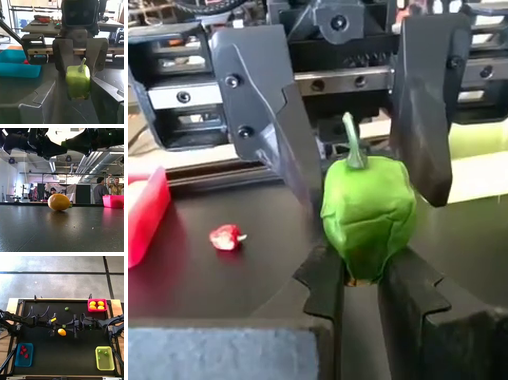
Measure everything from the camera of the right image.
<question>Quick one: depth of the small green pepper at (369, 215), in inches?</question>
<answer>3.3 in</answer>
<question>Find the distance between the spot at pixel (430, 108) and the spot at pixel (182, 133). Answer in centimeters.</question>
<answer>12.2 cm</answer>
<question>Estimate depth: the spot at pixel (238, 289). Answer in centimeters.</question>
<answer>37.1 cm</answer>
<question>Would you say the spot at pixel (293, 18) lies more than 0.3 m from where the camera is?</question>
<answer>No</answer>
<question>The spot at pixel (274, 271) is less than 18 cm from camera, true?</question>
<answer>No</answer>
